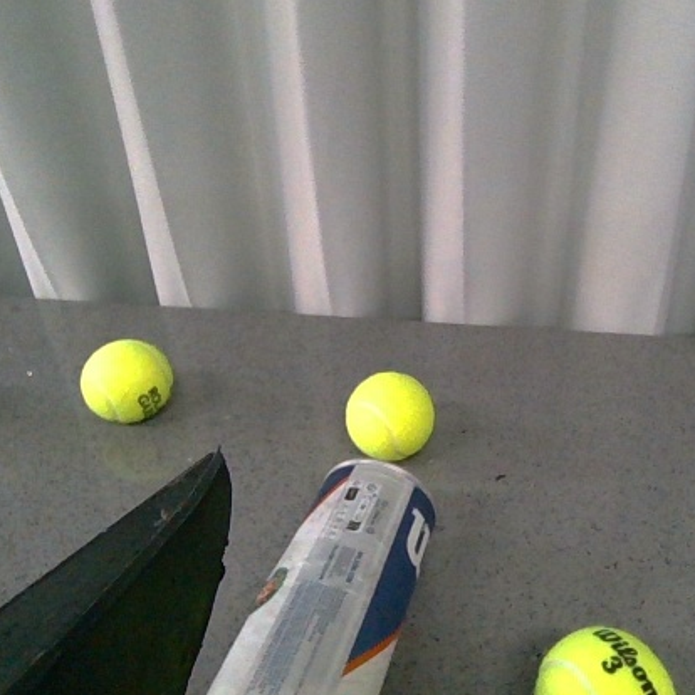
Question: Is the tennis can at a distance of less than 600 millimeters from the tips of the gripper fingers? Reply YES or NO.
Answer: YES.

